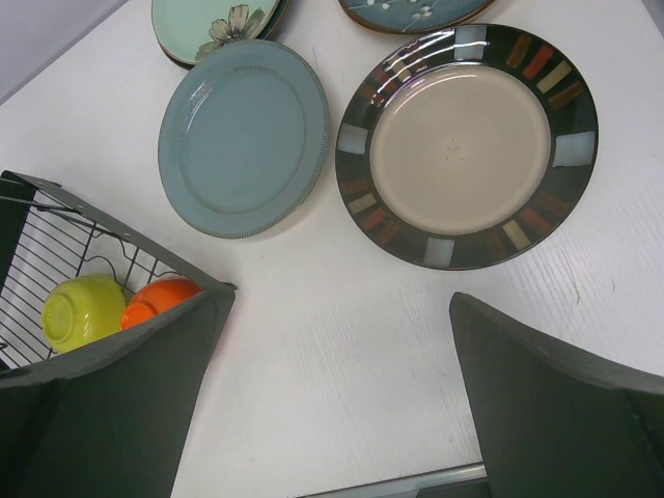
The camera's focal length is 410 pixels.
- What lateral offset do the fingertips have to make up to be aligned with the grey-blue plate @ (243,137)? Measure in millimeters.
- 102mm left.
- find the forward offset of the grey-blue plate @ (243,137) from the fingertips along the gripper's pointing direction
Measure in millimeters.
- 315mm.
